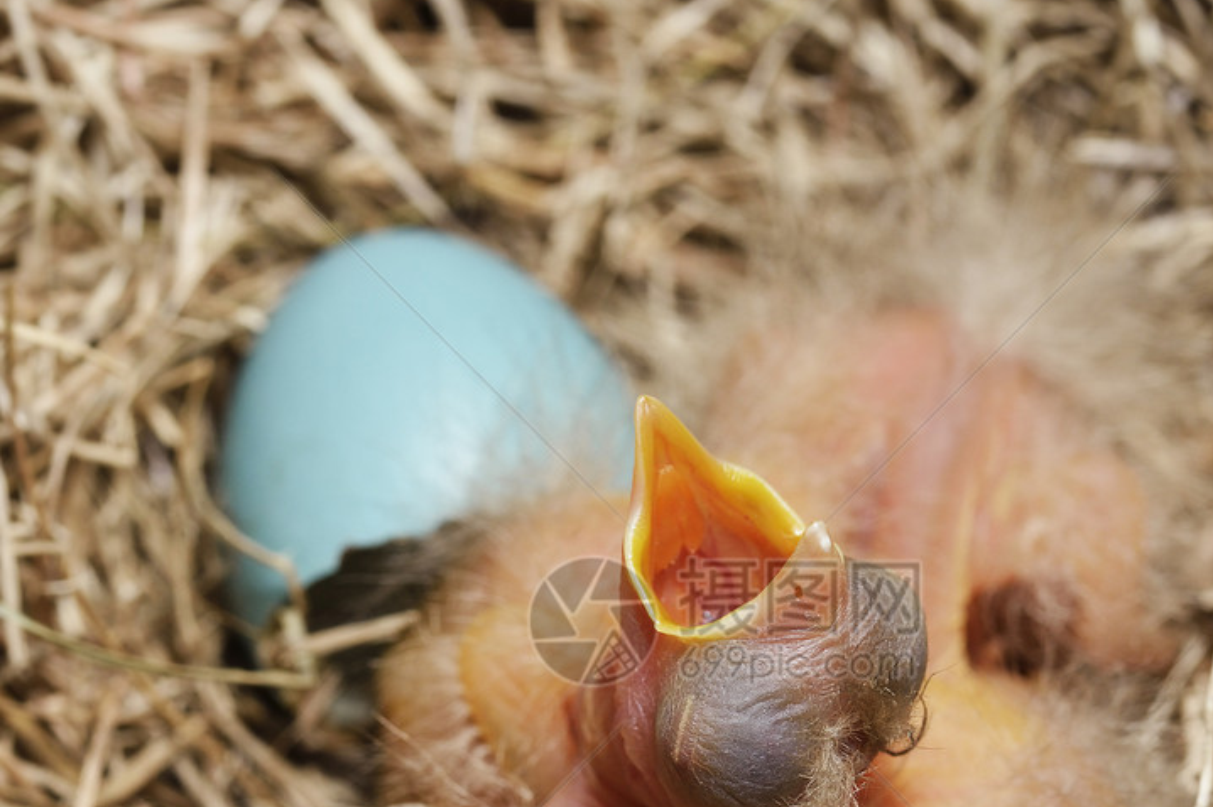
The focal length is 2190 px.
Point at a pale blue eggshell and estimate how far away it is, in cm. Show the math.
Location: (411, 406)
Edges: (218, 483), (587, 335)
Apparent size = sqrt((587 - 218)^2 + (483 - 335)^2) = 398 px
Real size: about 2.1 cm
Depth = focal length * real size / apparent size = 2190 * 2.1 / 398 = 11.6 cm
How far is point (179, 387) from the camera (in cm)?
13.1
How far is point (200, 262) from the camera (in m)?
0.130
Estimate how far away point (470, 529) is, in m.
0.114
